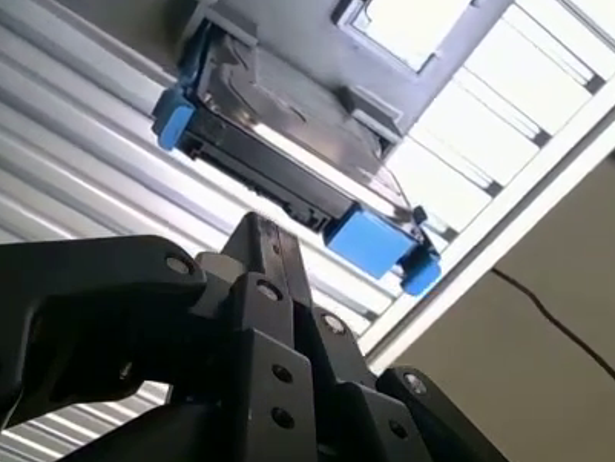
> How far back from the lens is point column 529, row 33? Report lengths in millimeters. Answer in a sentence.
The z-distance from the camera to point column 529, row 33 is 355 millimeters.
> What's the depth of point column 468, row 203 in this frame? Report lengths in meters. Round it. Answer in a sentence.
Point column 468, row 203 is at a depth of 0.40 meters.
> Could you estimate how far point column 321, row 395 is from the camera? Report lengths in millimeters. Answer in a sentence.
The depth of point column 321, row 395 is 106 millimeters.
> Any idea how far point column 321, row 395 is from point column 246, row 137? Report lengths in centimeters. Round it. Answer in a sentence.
The estimated distance from point column 246, row 137 to point column 321, row 395 is 12 centimeters.
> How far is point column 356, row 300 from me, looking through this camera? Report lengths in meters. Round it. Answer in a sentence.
Point column 356, row 300 sits 0.43 meters from the camera.
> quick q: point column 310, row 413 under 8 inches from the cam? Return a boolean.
true
